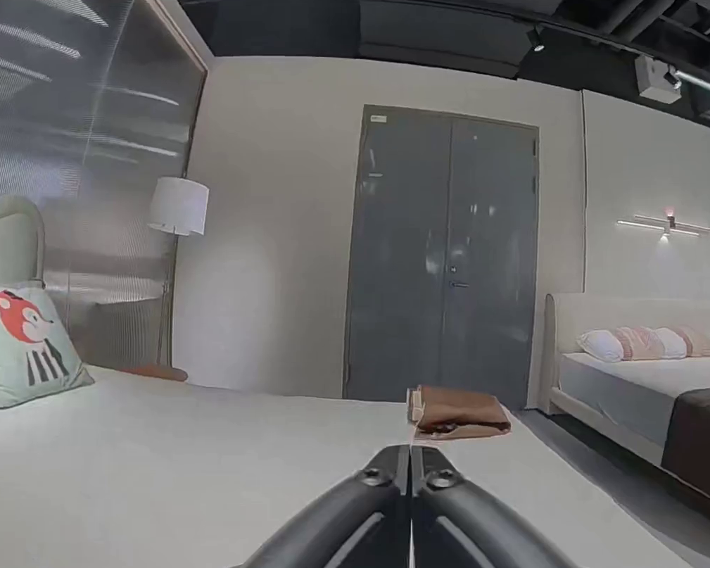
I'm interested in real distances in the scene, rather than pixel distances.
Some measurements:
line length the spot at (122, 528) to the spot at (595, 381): 2.4 m.
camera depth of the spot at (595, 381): 2.1 m.
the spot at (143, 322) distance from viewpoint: 2.5 m.
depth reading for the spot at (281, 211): 2.9 m.
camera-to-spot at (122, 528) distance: 0.5 m.
